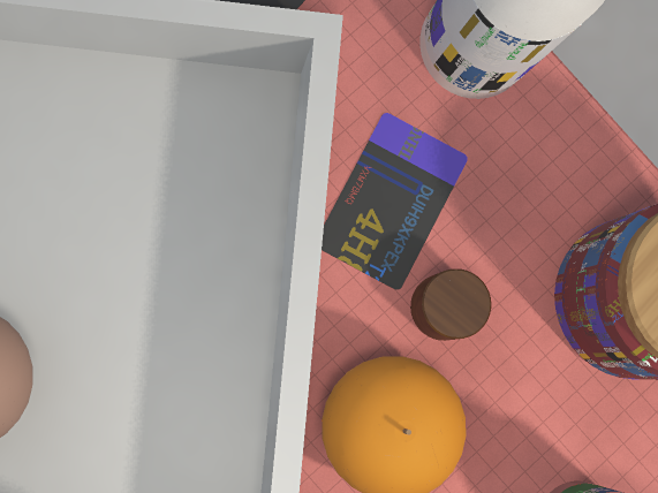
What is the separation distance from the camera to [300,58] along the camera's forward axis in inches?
25.19

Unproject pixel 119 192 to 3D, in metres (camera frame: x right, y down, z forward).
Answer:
(-0.114, -0.029, 0.654)

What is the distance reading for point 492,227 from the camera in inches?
26.77

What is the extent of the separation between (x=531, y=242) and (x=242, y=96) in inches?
7.10

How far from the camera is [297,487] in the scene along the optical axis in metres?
0.577

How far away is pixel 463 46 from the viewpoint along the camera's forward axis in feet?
2.011

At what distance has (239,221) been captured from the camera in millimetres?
659

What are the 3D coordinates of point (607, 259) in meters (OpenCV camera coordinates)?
(0.135, 0.006, 0.595)

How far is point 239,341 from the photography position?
2.142 feet

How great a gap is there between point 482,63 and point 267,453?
8.94 inches

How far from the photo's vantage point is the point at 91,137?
655mm

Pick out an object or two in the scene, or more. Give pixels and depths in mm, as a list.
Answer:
- card (392, 201): 674 mm

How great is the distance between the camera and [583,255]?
0.640 metres

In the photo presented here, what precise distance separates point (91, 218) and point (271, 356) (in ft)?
0.401
